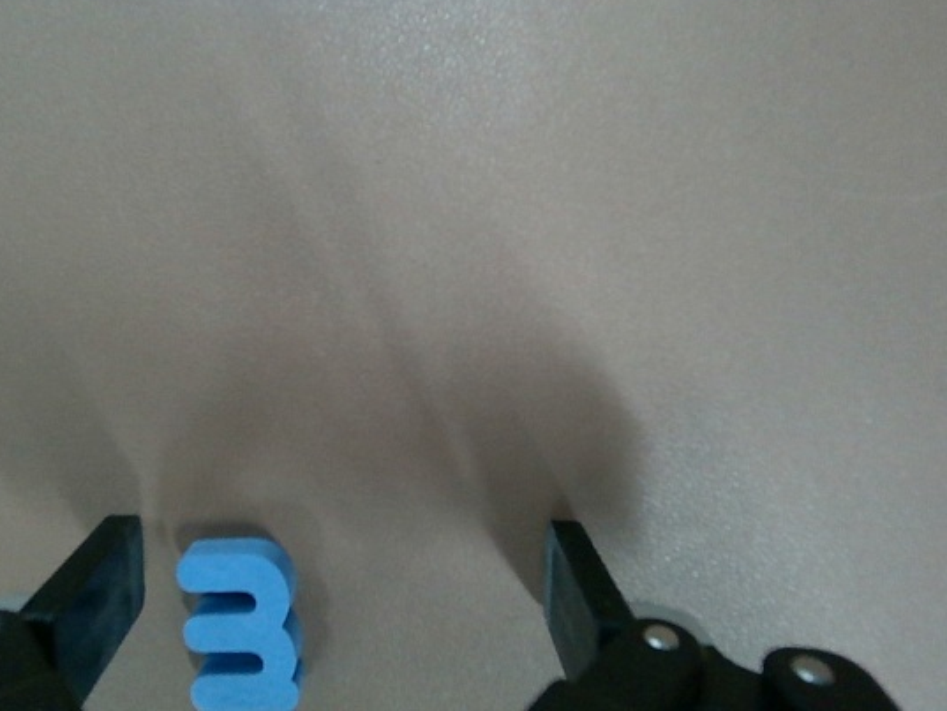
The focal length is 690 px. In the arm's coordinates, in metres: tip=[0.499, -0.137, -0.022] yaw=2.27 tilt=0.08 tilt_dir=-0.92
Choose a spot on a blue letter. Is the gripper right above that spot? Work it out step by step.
Blue letter: at (240, 636)
Spot straight below the gripper: (345, 553)
Offset right in the image ≈ -0.021 m
Offset up in the image ≈ -0.009 m
Image right, in the arm's axes = (cos(yaw), sin(yaw)) = (cos(2.27), sin(2.27)) = (-0.644, 0.765)
Image up, in the arm's axes = (-sin(yaw), cos(yaw)) = (-0.765, -0.644)
Move = offset right * image right + offset up * image up = -0.021 * (-0.644, 0.765) + (-0.009) * (-0.765, -0.644) = (0.020, -0.010) m
Target = tip + move = (0.499, -0.137) + (0.020, -0.010) = (0.519, -0.147) m
Distance to move = sqrt(0.020^2 + (-0.010)^2) = 0.022 m
Lined up (within 0.02 m)? 0.022 >= 0.02, so no
